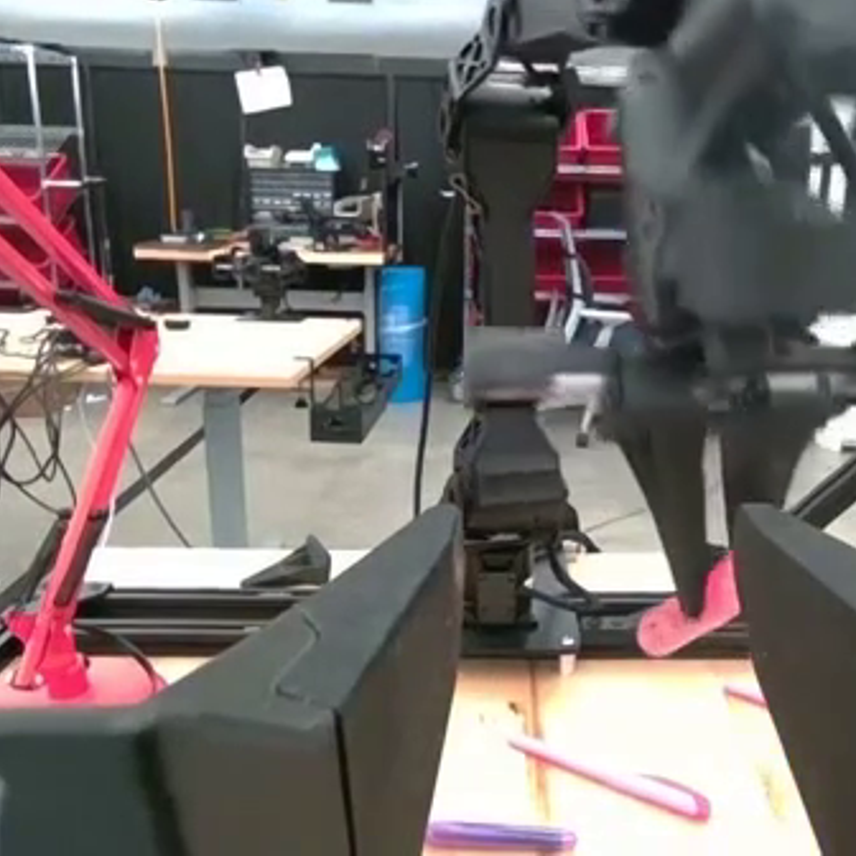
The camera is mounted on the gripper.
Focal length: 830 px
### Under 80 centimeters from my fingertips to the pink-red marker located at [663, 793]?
yep

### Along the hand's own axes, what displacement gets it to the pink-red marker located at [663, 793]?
6.8 centimeters to the right / 33.2 centimeters down / 28.8 centimeters forward

